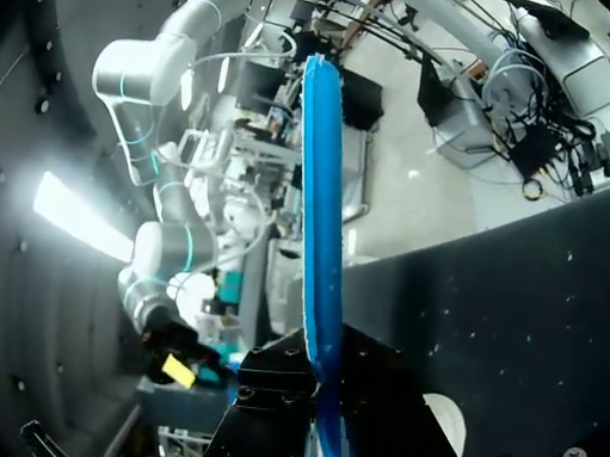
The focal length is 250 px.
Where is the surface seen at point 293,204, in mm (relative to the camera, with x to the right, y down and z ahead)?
(-157, -312, 3307)

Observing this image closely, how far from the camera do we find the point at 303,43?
3.010 m

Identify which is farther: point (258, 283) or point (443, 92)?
point (258, 283)

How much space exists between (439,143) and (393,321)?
78.5 cm

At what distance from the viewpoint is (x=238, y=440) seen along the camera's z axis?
49 millimetres

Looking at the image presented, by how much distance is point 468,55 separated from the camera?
100.6 cm

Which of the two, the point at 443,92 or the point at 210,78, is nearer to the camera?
the point at 443,92

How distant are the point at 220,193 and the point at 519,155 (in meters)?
1.482

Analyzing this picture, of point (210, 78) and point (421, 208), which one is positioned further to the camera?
point (210, 78)

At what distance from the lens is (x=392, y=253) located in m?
1.435

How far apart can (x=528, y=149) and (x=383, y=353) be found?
3.061ft

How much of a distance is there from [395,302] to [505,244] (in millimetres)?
151

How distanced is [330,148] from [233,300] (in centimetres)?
294.5

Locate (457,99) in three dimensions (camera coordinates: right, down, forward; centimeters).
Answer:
(54.9, -48.7, 71.9)

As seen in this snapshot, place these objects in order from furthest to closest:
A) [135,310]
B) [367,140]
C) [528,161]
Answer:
[367,140], [528,161], [135,310]

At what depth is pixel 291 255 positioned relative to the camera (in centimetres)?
142.0

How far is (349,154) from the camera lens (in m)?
1.914

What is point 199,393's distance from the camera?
135.9 centimetres

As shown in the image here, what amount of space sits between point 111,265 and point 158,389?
3.425 metres

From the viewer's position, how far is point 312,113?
0.229 ft

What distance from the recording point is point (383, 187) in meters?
1.686

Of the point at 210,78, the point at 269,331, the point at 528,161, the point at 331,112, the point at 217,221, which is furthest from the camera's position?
the point at 210,78

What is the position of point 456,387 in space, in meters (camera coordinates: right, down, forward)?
(0.128, 0.138, 0.157)
